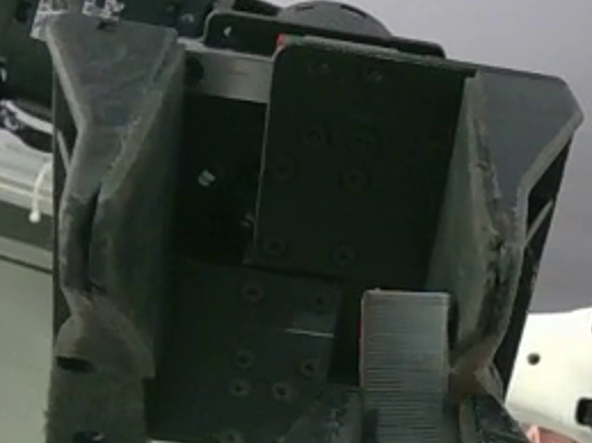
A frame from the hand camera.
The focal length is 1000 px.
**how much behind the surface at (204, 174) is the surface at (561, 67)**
49.2 cm

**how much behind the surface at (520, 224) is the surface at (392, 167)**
7.0 cm

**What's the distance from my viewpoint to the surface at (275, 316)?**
22.1 cm

